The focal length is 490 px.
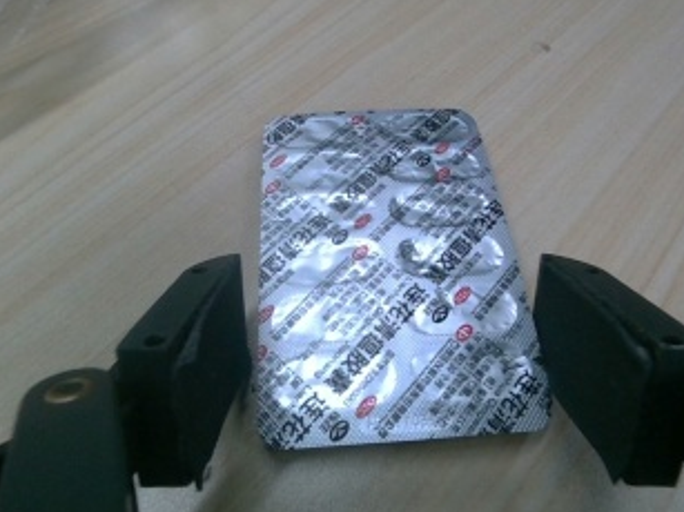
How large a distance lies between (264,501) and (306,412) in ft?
0.093

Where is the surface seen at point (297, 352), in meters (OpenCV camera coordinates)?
(-0.008, 0.018, 0.088)

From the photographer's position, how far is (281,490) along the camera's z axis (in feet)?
0.322

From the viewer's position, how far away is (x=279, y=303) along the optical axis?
9.3 cm

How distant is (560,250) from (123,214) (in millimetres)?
116

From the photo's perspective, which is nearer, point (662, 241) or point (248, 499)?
point (248, 499)

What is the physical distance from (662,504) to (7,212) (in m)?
0.164

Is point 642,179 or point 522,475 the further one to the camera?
point 642,179

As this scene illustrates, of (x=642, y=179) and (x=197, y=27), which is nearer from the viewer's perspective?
(x=642, y=179)

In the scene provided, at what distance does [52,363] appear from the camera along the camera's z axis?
10.9 centimetres

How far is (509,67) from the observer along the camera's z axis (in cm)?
15.9

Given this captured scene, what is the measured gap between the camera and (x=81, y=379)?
0.065 m

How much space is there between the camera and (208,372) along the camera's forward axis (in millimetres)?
75

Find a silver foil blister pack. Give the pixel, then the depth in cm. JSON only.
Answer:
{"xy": [388, 288], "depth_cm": 9.4}

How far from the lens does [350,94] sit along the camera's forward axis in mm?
152

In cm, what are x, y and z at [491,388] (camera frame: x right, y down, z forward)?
(2.7, 2.4, 8.6)

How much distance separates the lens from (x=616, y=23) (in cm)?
17.2

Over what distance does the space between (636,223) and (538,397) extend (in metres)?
0.071
